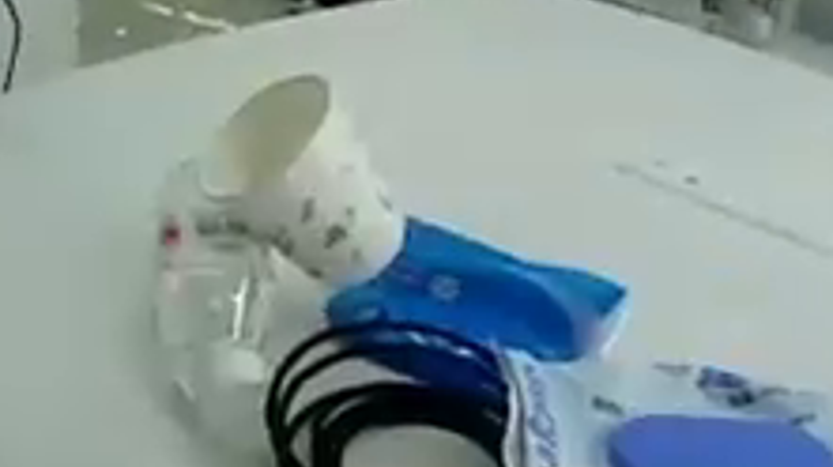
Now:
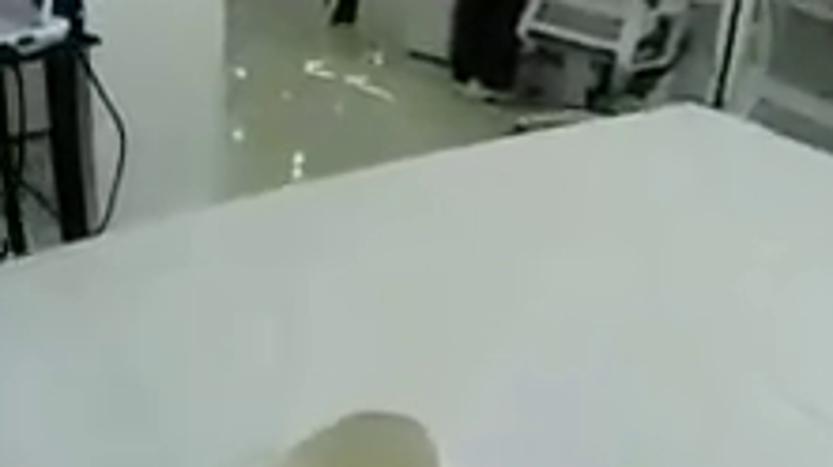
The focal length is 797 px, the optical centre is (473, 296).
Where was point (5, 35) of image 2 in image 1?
out of view
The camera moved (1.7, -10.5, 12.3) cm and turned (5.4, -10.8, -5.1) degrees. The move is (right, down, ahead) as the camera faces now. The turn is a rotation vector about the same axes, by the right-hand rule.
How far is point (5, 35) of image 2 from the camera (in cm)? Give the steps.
Same point in image 1: out of view, so can't triangulate
Depth by eye ≈ 51.5 cm
